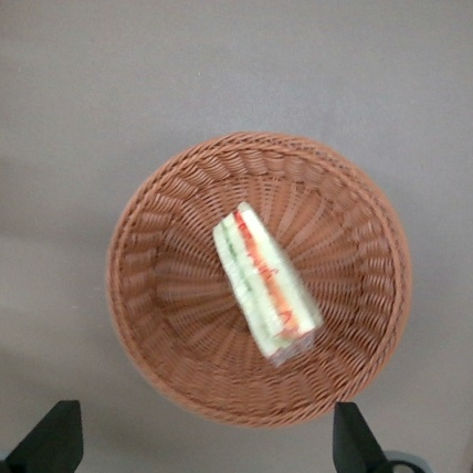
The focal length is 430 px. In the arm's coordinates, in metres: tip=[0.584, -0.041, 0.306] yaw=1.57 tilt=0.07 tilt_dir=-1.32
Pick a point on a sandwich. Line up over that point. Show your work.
Sandwich: pixel (265, 287)
Going straight down, the gripper lands at: (243, 286)
Error right in the picture: about 0.020 m
Error up in the picture: about 0.001 m
Picture right, in the arm's axes = (cos(yaw), sin(yaw)) = (cos(1.57), sin(1.57)) = (0.001, 1.000)
Picture up, in the arm's axes = (-sin(yaw), cos(yaw)) = (-1.000, 0.001)
Move = error right * picture right + error up * picture up = 0.020 * (0.001, 1.000) + 0.001 * (-1.000, 0.001) = (-0.001, 0.020) m
Goal = tip + move = (0.584, -0.041) + (-0.001, 0.020) = (0.583, -0.021) m
Distance to move = sqrt((-0.001)^2 + 0.020^2) = 0.02002 m
Lined up to begin with (within 0.02 m)? 0.02002 >= 0.02, so no
